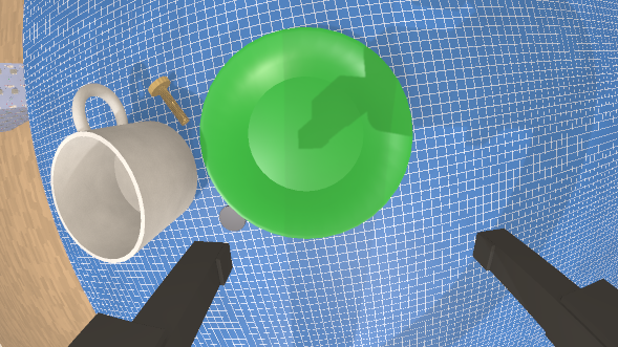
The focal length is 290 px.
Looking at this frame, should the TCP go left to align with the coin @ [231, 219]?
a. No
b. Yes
b
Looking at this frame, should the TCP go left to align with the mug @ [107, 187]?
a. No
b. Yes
b
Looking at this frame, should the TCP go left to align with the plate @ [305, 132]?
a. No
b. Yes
b
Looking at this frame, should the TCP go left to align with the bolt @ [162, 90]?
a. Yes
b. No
a
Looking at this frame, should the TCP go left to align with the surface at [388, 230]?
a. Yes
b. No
b
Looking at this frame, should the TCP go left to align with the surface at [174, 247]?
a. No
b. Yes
b
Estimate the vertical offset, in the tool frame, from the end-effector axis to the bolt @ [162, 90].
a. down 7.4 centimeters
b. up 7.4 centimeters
b
